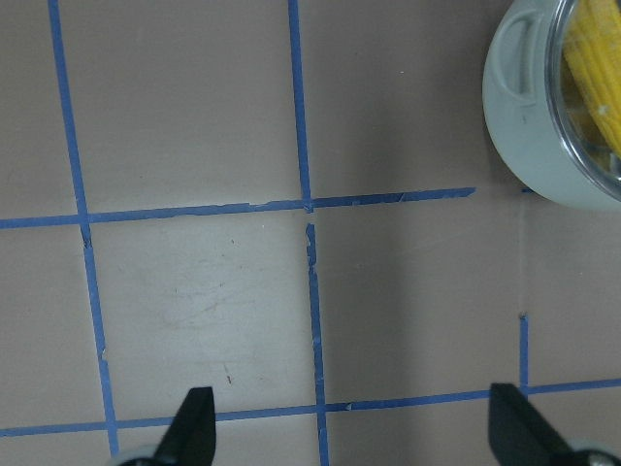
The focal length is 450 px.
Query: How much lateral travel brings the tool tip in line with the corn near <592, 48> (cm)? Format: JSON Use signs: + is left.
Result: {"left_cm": -22.6}
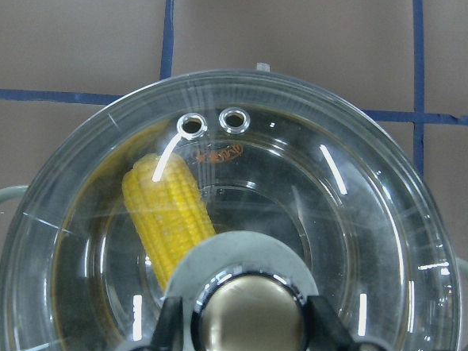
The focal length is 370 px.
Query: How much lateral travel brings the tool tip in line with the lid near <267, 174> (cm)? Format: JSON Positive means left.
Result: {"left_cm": -2.4}
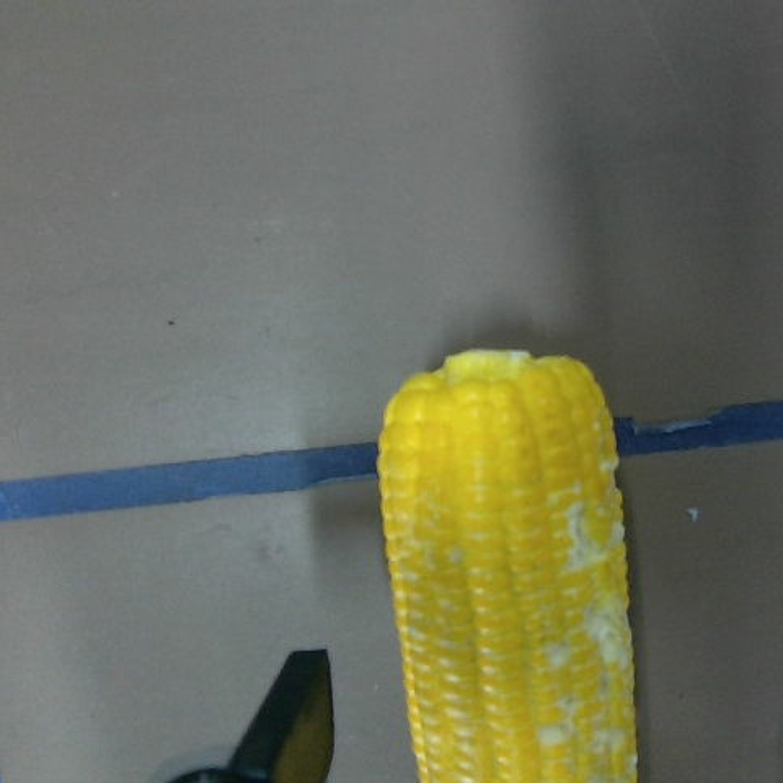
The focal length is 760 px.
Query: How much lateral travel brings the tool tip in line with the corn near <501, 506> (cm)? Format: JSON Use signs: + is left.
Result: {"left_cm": 1.1}
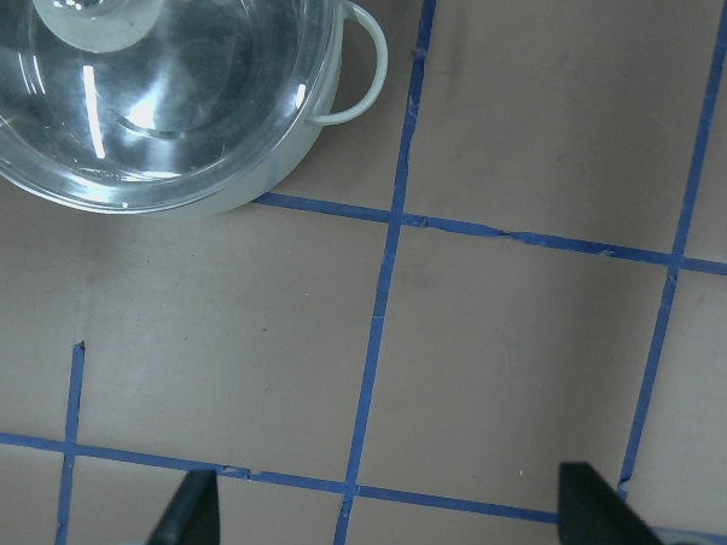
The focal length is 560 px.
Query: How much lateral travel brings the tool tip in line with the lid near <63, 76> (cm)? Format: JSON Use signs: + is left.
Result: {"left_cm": 19.9}
